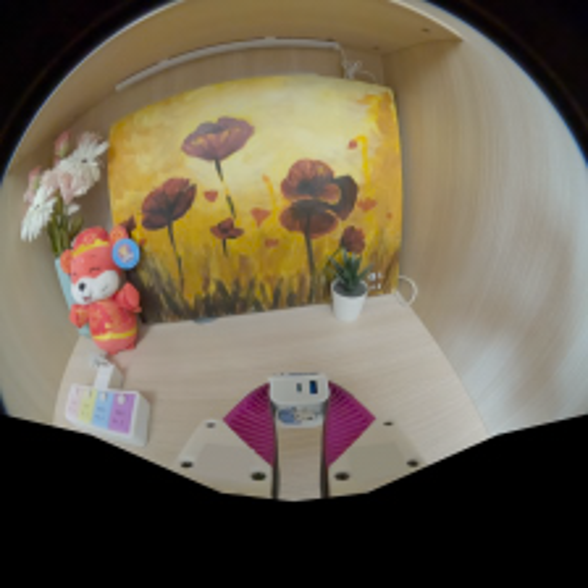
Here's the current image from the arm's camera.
Let me know the depth of the surface at [140, 145].
(A) 24.0 cm
(B) 92.4 cm
(C) 47.1 cm
(D) 12.2 cm
Answer: (A) 24.0 cm
Let me know the depth of the surface at [271, 234].
(A) 93.9 cm
(B) 20.3 cm
(C) 56.4 cm
(D) 33.8 cm
Answer: (D) 33.8 cm
Let me know the depth of the surface at [366, 455].
(A) 7.0 cm
(B) 3.7 cm
(C) 13.3 cm
Answer: (A) 7.0 cm
Let me know the depth of the surface at [177, 290].
(A) 63.3 cm
(B) 35.7 cm
Answer: (B) 35.7 cm
Let me know the depth of the surface at [439, 450].
(A) 18.3 cm
(B) 9.2 cm
(C) 72.4 cm
(D) 36.3 cm
Answer: (A) 18.3 cm
Let me know the depth of the surface at [460, 158].
(A) 56.5 cm
(B) 32.8 cm
(C) 11.1 cm
(D) 19.1 cm
Answer: (D) 19.1 cm
What's the distance from my viewpoint to the surface at [287, 221]?
(A) 33.2 cm
(B) 59.2 cm
Answer: (A) 33.2 cm
